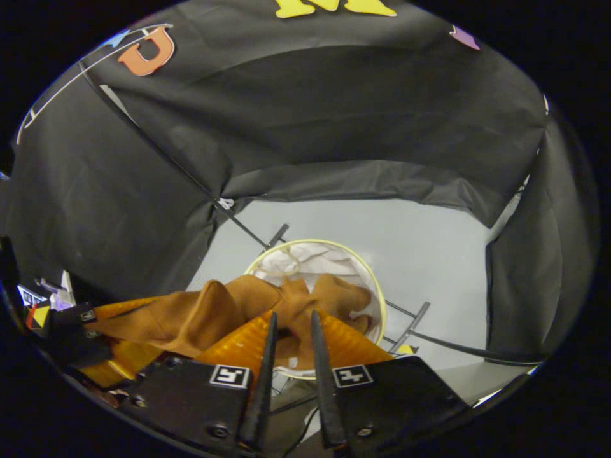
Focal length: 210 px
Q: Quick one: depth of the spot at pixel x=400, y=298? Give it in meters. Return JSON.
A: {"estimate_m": 0.817}
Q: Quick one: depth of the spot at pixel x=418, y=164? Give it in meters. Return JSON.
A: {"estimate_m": 0.894}
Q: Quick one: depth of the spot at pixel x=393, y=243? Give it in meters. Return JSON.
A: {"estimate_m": 0.968}
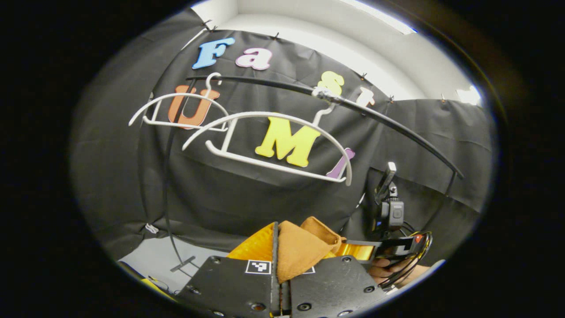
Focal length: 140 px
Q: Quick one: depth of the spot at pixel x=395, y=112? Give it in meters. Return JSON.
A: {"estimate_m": 0.800}
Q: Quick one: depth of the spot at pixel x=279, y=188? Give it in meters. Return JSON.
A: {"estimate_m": 0.959}
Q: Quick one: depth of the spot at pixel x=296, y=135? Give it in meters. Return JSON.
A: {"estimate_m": 0.815}
